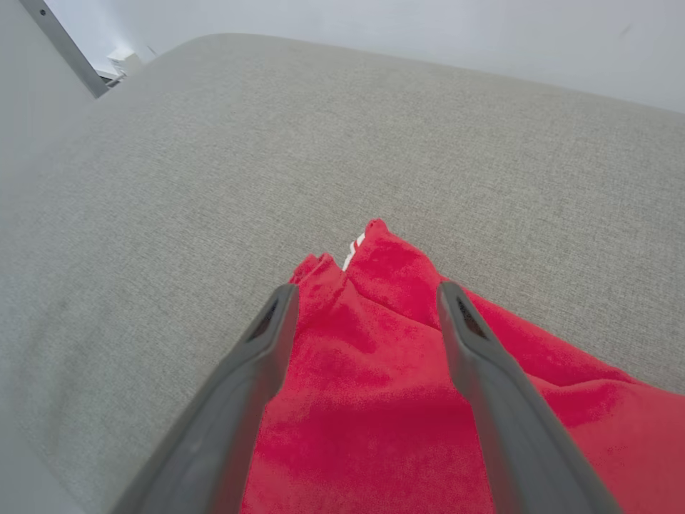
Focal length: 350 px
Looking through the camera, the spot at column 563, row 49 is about 43 cm away.
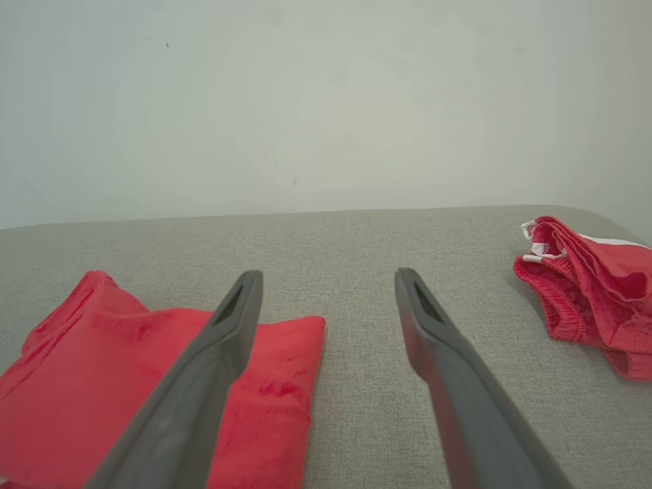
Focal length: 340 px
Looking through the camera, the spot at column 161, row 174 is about 68 cm away.
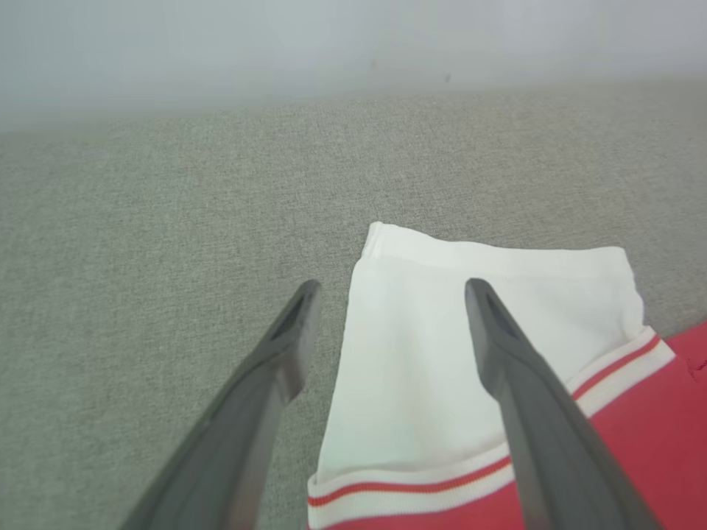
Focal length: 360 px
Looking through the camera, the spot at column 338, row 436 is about 14 cm away.
